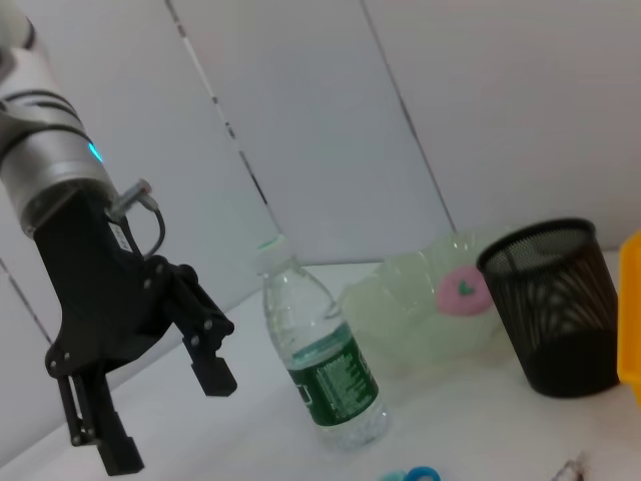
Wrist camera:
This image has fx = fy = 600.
> What is the depth value of the pink peach seen at (x=463, y=289) (mm)? Roughly is fine.
Around 567 mm.
> Whats the length of the bottle seen at (x=321, y=362)
I need it in mm. Roughly is fine.
I'd guess 174 mm.
> Any idea how wide the bottle seen at (x=321, y=362) is (mm)? Roughly is fine.
That'd be about 59 mm.
> How far apart are the bottle seen at (x=321, y=362) and the pale green fruit plate seen at (x=401, y=312) in real space, point to point (mm)? Roughly is fine.
Somewhere around 215 mm.
> The pale green fruit plate seen at (x=401, y=312) or the bottle seen at (x=321, y=362), which one's closer?
The closer one is the bottle.
